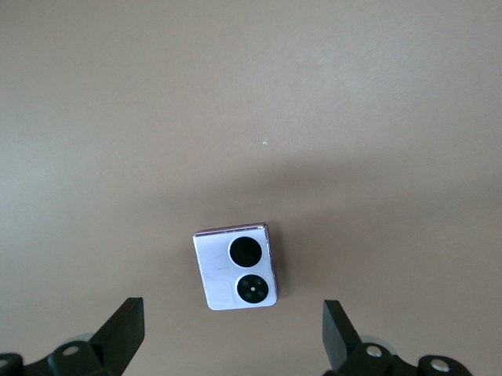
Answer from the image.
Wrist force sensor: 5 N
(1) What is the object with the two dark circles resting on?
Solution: A plain beige surface.
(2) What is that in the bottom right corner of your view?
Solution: It's one of my gripper's black fingers.
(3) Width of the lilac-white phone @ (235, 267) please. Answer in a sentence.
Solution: I'd put it at 2.9 inches.
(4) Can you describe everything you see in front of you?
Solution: I see a plain beige surface with a small, pale lilac object that looks like a folded flip phone, with two dark round lenses on it. The two black fingers of my gripper come in at the bottom left and bottom right. A soft shadow falls across the surface around the object.
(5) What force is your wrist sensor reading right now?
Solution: 5 N.
